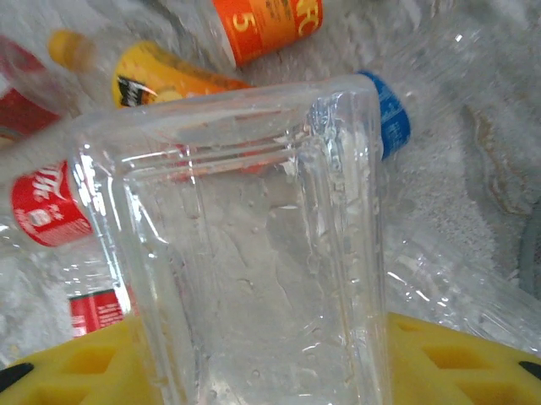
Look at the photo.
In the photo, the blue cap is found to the right of the gripper.
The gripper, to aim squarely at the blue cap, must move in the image up.
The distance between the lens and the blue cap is 8.3in.
